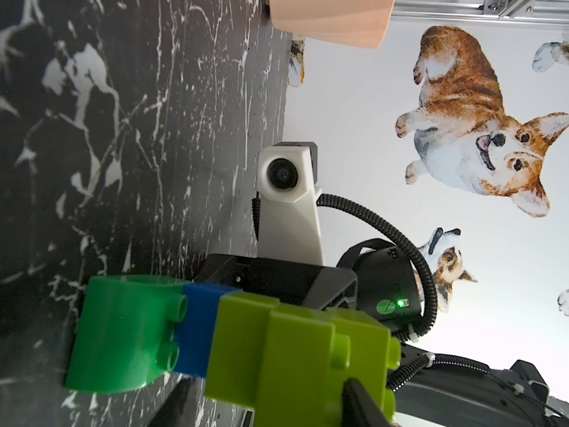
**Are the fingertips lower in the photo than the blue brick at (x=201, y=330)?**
yes

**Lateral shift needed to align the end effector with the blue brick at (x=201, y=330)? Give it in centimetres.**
left 2.5 centimeters

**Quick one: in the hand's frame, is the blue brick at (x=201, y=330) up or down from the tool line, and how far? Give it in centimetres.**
up 0.2 centimeters

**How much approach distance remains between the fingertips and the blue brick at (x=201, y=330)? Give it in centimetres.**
about 2.2 centimeters

